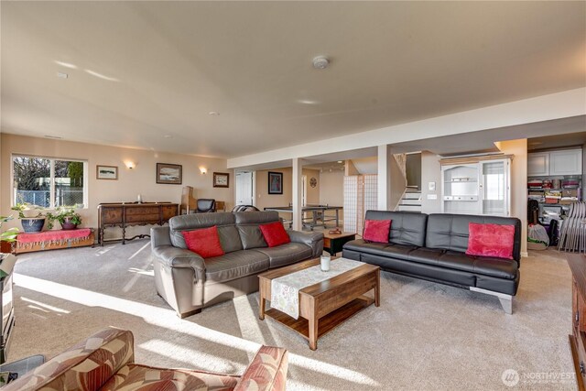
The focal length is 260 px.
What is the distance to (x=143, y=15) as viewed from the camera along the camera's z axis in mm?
1753

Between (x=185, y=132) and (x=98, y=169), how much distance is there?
9.52 feet

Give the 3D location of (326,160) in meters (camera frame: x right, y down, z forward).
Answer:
(0.86, -0.90, 6.59)

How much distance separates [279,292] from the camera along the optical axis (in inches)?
88.1

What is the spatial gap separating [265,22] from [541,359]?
314cm

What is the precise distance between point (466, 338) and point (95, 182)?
7516mm

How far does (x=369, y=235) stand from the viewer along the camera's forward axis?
3998 millimetres

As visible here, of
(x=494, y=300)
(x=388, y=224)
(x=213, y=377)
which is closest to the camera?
(x=213, y=377)

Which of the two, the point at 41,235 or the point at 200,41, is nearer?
the point at 200,41

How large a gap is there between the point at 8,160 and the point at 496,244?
335 inches

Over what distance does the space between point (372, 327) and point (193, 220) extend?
2.39 metres

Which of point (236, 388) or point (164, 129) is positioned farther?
point (164, 129)

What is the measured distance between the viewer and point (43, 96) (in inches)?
126

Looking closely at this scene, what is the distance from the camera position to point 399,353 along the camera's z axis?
1.91 metres

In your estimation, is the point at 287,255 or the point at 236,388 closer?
the point at 236,388

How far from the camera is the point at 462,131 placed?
3762 millimetres

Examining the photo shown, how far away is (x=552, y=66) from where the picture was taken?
2441 millimetres

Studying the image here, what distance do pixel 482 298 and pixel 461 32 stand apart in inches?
107

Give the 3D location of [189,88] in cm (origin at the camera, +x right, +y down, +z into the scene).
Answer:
(-120, -124, 296)

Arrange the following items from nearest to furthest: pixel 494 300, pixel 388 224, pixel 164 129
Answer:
pixel 494 300 → pixel 388 224 → pixel 164 129

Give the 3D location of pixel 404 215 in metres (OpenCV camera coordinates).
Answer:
(1.69, 0.31, 3.89)

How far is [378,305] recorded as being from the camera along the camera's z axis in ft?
8.71

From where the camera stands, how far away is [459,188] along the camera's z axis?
5461 millimetres
